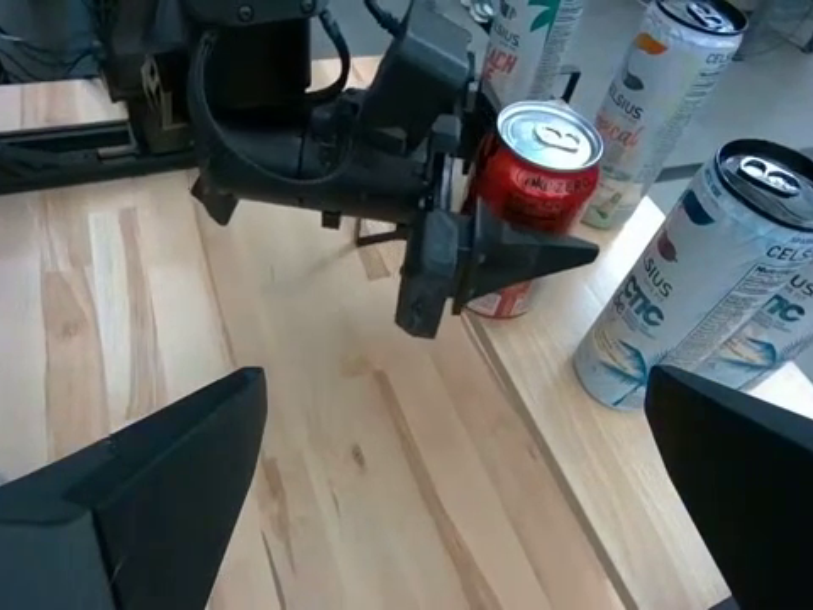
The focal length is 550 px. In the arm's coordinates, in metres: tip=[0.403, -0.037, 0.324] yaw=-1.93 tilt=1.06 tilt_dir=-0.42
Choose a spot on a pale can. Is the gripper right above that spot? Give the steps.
Pale can: pixel (761, 212)
Going straight down, the gripper lands: below the picture
Offset right in the picture ≈ 0.123 m
Offset up in the picture ≈ 0.103 m
Picture right, in the arm's axes = (cos(yaw), sin(yaw)) = (cos(-1.93), sin(-1.93)) = (-0.352, -0.936)
Picture up, in the arm's axes = (-sin(yaw), cos(yaw)) = (0.936, -0.352)
Move = offset right × picture right + offset up × picture up = 0.123 × (-0.352, -0.936) + 0.103 × (0.936, -0.352) = (0.053, -0.151) m
Goal = tip + move = (0.403, -0.037) + (0.053, -0.151) = (0.456, -0.188) m
Distance to move = √(0.053² + (-0.151)²) = 0.160 m
Lined up (within 0.02 m)? 0.160 ≥ 0.02, so no
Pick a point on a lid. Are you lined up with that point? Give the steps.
Lid: pixel (546, 133)
Going straight down, the gripper lands: below the picture
Offset right in the picture ≈ 0.060 m
Offset up in the picture ≈ 0.186 m
Picture right, in the arm's axes = (cos(yaw), sin(yaw)) = (cos(-1.93), sin(-1.93)) = (-0.352, -0.936)
Picture up, in the arm's axes = (-sin(yaw), cos(yaw)) = (0.936, -0.352)
Move = offset right × picture right + offset up × picture up = 0.060 × (-0.352, -0.936) + 0.186 × (0.936, -0.352) = (0.153, -0.122) m
Goal = tip + move = (0.403, -0.037) + (0.153, -0.122) = (0.556, -0.159) m
Distance to move = √(0.153² + (-0.122)²) = 0.196 m
Lined up (within 0.02 m)? 0.196 ≥ 0.02, so no
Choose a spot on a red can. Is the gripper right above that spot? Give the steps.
Red can: pixel (534, 178)
Going straight down, the gripper lands: below the picture
Offset right in the picture ≈ 0.053 m
Offset up in the picture ≈ 0.161 m
Picture right, in the arm's axes = (cos(yaw), sin(yaw)) = (cos(-1.93), sin(-1.93)) = (-0.352, -0.936)
Picture up, in the arm's axes = (-sin(yaw), cos(yaw)) = (0.936, -0.352)
Move = offset right × picture right + offset up × picture up = 0.053 × (-0.352, -0.936) + 0.161 × (0.936, -0.352) = (0.132, -0.106) m
Goal = tip + move = (0.403, -0.037) + (0.132, -0.106) = (0.535, -0.143) m
Distance to move = √(0.132² + (-0.106)²) = 0.169 m
Lined up (within 0.02 m)? 0.169 ≥ 0.02, so no
